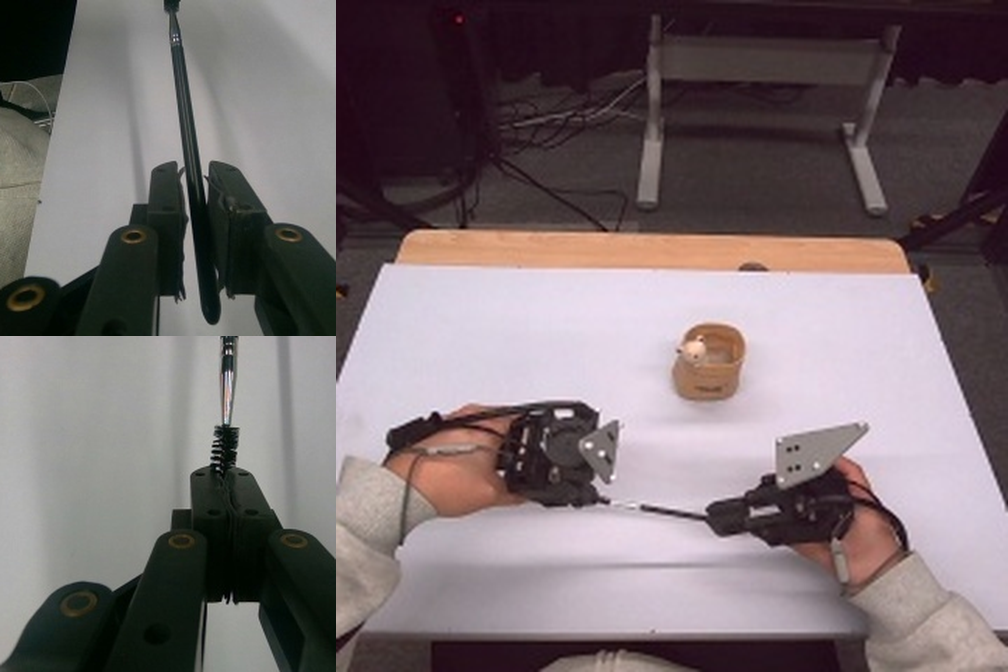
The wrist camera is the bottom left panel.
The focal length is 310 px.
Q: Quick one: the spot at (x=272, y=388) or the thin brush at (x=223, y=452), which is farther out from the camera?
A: spot at (x=272, y=388)
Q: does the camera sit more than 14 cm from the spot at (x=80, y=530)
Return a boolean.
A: true
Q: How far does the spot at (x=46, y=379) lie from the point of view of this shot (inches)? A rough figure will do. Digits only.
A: 7
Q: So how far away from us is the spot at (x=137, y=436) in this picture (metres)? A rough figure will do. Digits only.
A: 0.18
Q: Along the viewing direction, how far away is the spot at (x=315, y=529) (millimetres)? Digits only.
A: 170
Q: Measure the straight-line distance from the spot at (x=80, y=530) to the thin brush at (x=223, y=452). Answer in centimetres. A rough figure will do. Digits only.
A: 11
